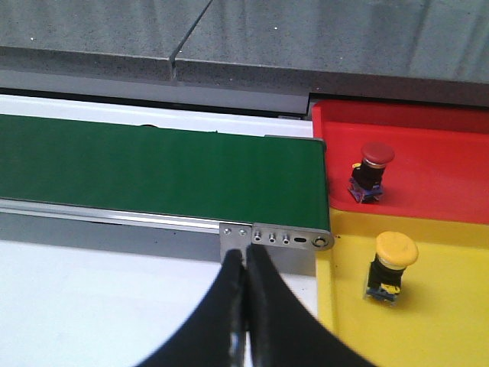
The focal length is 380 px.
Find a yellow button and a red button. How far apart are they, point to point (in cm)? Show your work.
Yellow button: pixel (396, 248), depth ≈ 34.2 cm
Red button: pixel (377, 152), depth ≈ 44.5 cm
Offset across the image ≈ 9.5 cm
Depth offset = 44.5 − 34.2 = 10.3 cm
Straight-line distance = √(offset across the image² + depth offset²) = √(9.5² + 10.3²) = 14.0 cm
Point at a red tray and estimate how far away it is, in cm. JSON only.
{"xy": [435, 179], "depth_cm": 52.4}
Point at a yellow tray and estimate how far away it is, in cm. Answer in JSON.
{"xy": [437, 324], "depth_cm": 36.7}
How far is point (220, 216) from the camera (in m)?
0.379
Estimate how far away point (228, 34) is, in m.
0.678
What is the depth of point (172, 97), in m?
0.660
